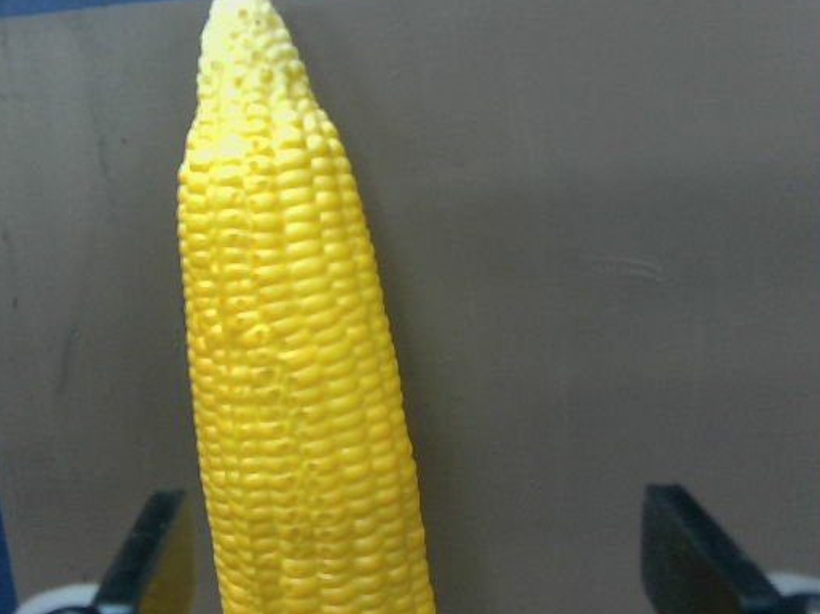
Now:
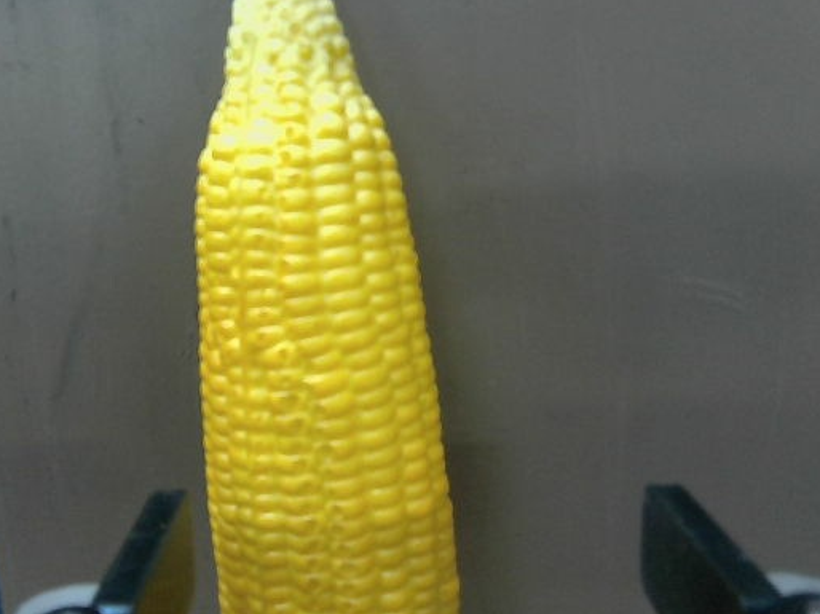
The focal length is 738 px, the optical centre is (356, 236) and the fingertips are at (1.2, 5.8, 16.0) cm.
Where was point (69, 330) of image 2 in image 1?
[67, 332]
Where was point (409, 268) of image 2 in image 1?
[365, 257]
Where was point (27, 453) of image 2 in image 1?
[34, 446]
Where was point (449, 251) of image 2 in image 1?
[400, 241]
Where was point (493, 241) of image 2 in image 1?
[440, 231]
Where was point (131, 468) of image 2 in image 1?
[129, 456]
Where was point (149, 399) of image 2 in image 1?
[143, 390]
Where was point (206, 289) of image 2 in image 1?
[190, 284]
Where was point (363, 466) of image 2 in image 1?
[333, 429]
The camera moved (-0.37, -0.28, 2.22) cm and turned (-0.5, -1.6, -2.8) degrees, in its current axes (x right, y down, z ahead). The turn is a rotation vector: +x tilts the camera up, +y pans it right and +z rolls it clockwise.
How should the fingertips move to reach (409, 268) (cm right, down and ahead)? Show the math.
Match in image 1: (365, 257)
Lens distortion: small
Without the rotation = (365, 257) rotated by (0.5, 1.6, 2.8) degrees = (385, 251)
Disparity in x = 385 - 409 = -24 px
Pixels from centre = 385 - 356 = 29 px
Depth = (focal length × move right - pixels from centre × move ahead) / disparity = (738 × (-0.37) - 29 × 2.22) / (-24) = (-273.06 - 64.38) / (-24) = -337.44 / (-24) = 14.1 cm
Right of the camera = (x - centre x) × depth / focal length = (409 - 356) × 14.1 / 738 = 1.0 cm
Down from the camera = (y - centre y) × depth / focal length = (268 - 236) × 14.1 / 738 = 0.6 cm
Offset = (right, down, depth) - fingertips = (1.0, 0.6, 14.1) - (1.2, 5.8, 16.0) = (-0.2, -5.2, -1.9) cm
If I closed now, would that point be between the fingertips? no
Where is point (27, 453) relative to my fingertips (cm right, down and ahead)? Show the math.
Match in image 1: (34, 446)
Lens distortion: small
Without the rotation = (34, 446) rotated by (0.5, 1.6, 2.8) degrees = (49, 421)
Disparity in y = 421 - 453 = -32 px
Pixels from centre = 421 - 236 = 185 px
Depth = (focal length × move down - pixels from centre × move ahead) / disparity = (738 × (-0.28) - 185 × 2.22) / (-32) = (-206.64 - 410.7) / (-32) = -617.34 / (-32) = 19.3 cm
Right of the camera = (x - centre x) × depth / focal length = (27 - 356) × 19.3 / 738 = -8.6 cm
Down from the camera = (y - centre y) × depth / focal length = (453 - 236) × 19.3 / 738 = 5.7 cm
Offset = (right, down, depth) - fingertips = (-8.6, 5.7, 19.3) - (1.2, 5.8, 16.0) = (-9.8, -0.1, 3.3) cm
If I closed now, would that point be between the fingertips? no
